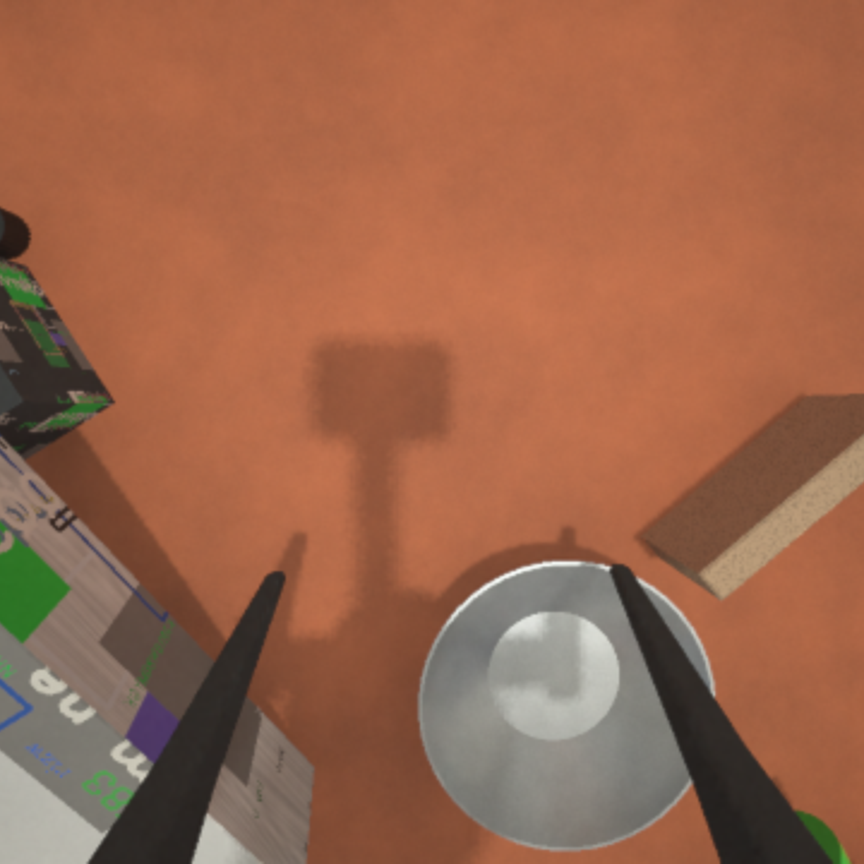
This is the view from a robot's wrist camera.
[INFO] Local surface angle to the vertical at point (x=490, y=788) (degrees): 47
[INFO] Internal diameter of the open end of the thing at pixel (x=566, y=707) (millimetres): 93
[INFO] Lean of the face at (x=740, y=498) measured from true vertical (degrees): 0
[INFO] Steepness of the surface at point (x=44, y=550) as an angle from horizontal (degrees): 90
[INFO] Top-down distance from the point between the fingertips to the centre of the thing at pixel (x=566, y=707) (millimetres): 64
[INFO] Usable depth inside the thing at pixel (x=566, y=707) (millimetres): 21
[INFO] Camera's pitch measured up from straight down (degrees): 3
